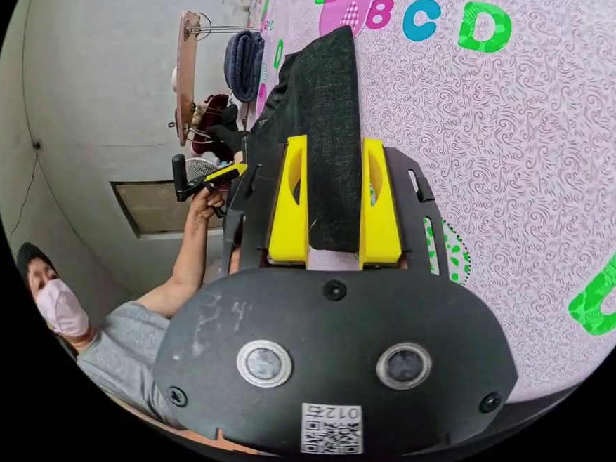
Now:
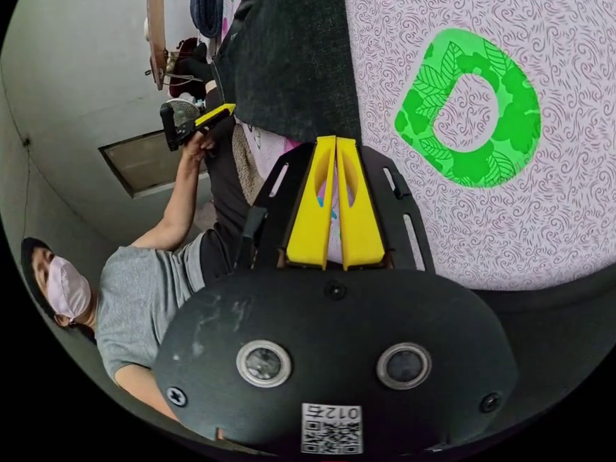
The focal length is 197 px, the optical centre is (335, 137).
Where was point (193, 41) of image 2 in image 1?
[223, 98]
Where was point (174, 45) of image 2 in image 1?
[202, 99]
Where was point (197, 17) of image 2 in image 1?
[231, 77]
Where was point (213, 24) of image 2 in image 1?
[249, 88]
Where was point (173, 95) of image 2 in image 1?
[196, 153]
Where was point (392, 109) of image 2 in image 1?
[572, 292]
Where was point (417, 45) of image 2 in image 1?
moved
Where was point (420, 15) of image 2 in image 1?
moved
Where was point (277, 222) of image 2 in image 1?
on the gripper
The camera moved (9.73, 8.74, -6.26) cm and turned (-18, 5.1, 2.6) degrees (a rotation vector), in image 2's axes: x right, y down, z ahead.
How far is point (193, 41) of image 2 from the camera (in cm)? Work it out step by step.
In image 1: (223, 98)
Lens distortion: too large to triangulate
Depth by eye ≈ 106.7 cm
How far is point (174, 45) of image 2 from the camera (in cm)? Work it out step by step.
In image 1: (202, 99)
Lens distortion: too large to triangulate
Depth by eye ≈ 107.4 cm
